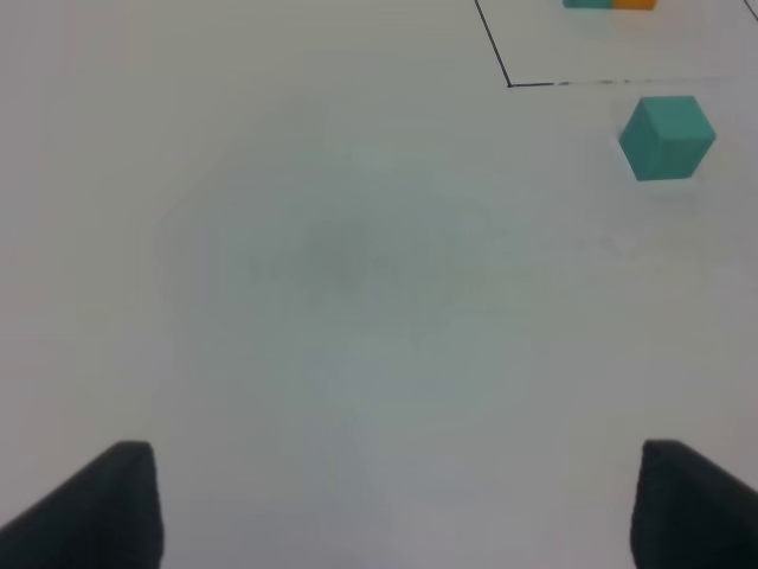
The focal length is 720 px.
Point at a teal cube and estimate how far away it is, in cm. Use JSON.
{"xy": [667, 136], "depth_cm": 46.8}
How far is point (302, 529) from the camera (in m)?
0.334
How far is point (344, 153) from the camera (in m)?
0.481
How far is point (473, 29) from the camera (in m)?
0.576
